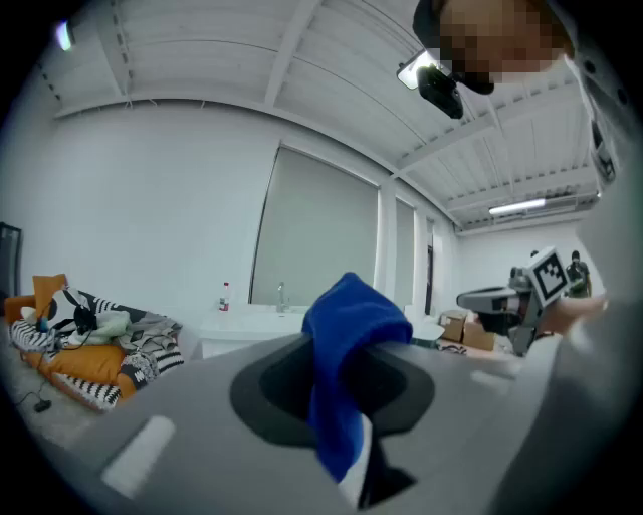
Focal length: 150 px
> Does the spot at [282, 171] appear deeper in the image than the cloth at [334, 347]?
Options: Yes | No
Yes
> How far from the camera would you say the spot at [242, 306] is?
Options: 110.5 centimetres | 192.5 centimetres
110.5 centimetres
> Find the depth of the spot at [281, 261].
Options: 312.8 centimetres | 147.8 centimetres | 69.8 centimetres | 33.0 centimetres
147.8 centimetres
